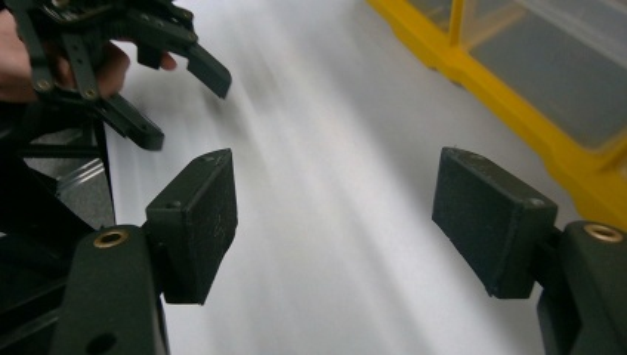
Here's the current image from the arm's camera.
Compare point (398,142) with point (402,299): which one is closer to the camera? Point (402,299)
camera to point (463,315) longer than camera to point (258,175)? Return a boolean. False
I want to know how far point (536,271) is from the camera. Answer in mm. 73 millimeters
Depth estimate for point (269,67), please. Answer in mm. 309 millimeters
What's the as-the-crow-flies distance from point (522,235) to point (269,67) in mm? 280 millimeters
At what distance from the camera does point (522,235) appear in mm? 72 millimeters
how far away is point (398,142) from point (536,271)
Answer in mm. 168 millimeters
